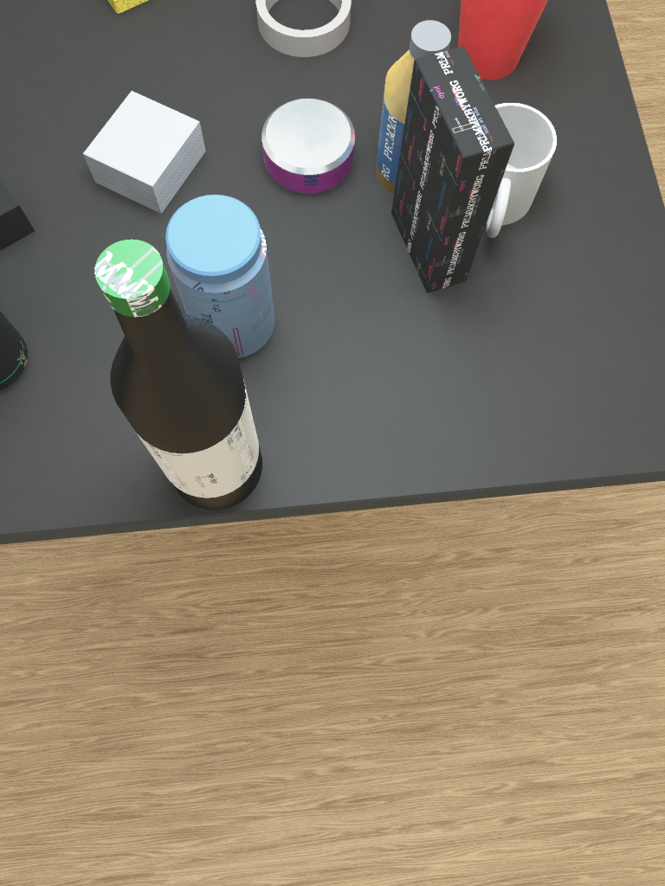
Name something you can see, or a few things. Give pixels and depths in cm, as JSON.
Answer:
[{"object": "bottle", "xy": [178, 382], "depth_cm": 40.4}, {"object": "jar", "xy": [222, 269], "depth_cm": 52.2}]

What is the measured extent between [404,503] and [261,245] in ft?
0.789

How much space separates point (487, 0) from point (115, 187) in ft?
1.209

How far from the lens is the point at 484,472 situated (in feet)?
2.042

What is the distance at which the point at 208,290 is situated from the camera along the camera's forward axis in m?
0.538

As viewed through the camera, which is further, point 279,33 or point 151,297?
point 279,33

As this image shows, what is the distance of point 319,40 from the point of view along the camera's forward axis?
0.741 m

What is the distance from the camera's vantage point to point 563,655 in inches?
55.02

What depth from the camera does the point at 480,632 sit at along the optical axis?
1.408 m

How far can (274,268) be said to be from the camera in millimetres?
680

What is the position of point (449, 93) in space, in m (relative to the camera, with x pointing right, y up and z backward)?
(0.081, 0.240, -0.520)

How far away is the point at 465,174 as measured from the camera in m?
0.522

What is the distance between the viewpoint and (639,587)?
56.67 inches

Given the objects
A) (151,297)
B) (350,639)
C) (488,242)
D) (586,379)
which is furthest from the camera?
(350,639)

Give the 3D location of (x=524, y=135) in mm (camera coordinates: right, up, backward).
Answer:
(171, 275, -675)

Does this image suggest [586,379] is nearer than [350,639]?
Yes

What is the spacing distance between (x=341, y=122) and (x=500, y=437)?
1.055 feet
